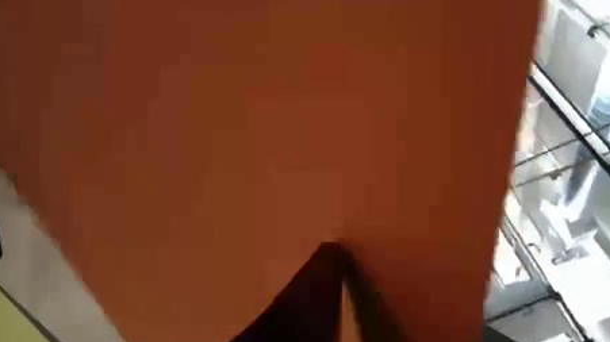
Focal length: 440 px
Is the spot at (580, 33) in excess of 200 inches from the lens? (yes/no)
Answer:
No.
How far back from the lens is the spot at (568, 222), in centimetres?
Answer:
I'd say 349.6 centimetres.
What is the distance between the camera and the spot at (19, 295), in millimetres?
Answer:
Estimated at 422 millimetres.
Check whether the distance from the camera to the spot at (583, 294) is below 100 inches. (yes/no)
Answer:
No.
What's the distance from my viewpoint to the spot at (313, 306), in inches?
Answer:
About 2.7 inches.
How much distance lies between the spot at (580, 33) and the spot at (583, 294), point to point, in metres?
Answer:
That's roughly 1.989 metres.
